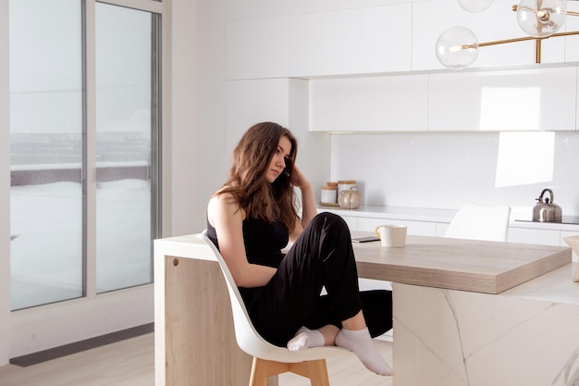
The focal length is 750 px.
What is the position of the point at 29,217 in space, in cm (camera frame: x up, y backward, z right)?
(-14, -445, -154)

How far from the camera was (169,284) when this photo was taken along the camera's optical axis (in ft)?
10.4

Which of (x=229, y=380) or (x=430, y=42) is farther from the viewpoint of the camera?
(x=430, y=42)

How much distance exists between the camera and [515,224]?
432 cm

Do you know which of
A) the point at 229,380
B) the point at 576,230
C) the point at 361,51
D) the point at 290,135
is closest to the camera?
the point at 290,135

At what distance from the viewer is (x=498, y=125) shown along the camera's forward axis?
454 cm

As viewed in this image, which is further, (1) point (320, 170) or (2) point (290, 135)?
(1) point (320, 170)

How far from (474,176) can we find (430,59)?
0.89 meters

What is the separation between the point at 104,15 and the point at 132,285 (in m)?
1.81

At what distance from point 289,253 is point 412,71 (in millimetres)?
2509

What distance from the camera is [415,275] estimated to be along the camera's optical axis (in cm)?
256

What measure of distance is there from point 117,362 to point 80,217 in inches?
40.1

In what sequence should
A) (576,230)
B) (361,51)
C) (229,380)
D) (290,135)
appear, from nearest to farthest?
(290,135) < (229,380) < (576,230) < (361,51)

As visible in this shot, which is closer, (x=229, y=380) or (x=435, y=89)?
(x=229, y=380)

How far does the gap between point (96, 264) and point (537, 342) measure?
10.8 ft

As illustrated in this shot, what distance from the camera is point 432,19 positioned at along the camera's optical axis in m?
4.60

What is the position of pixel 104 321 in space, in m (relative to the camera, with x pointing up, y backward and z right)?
(-0.84, -4.91, -1.20)

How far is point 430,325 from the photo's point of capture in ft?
8.29

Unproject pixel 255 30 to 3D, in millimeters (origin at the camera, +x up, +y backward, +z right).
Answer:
(1149, -5312, -238)

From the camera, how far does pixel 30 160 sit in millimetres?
4434

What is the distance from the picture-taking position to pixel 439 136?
513 centimetres

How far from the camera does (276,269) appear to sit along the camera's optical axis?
8.78ft

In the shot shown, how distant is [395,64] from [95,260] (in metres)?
2.30
